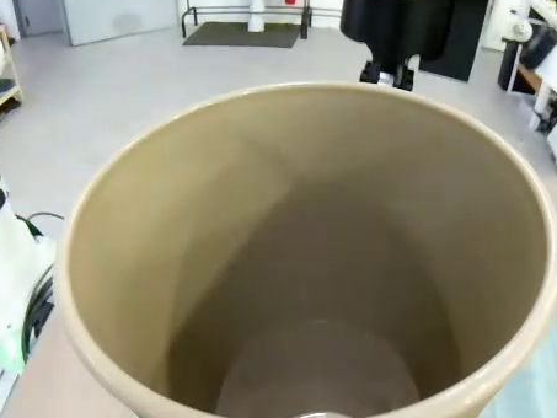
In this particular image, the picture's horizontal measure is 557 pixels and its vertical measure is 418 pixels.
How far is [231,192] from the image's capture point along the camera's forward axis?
12.1cm

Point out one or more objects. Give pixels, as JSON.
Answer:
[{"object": "brown cup", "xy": [309, 303]}]

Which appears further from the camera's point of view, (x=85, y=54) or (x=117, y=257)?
(x=85, y=54)

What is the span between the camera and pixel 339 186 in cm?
12.4

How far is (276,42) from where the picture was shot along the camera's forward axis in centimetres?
335.6

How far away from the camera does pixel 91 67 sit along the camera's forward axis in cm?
323.9

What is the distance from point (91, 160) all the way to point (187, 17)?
2.061 m

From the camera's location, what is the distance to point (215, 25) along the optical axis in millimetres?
3744

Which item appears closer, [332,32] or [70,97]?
[70,97]

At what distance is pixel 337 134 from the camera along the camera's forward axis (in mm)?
117

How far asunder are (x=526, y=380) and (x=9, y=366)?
23.81 inches

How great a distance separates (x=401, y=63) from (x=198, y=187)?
0.180 m

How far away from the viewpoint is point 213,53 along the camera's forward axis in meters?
3.248

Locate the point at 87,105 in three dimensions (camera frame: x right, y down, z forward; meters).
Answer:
(-1.254, -0.699, 2.714)

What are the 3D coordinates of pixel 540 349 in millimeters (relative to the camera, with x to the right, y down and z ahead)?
(232, 121, 333)

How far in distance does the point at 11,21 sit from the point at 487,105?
4.513 meters

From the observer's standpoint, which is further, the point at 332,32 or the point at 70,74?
the point at 332,32

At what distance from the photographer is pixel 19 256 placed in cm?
51.8
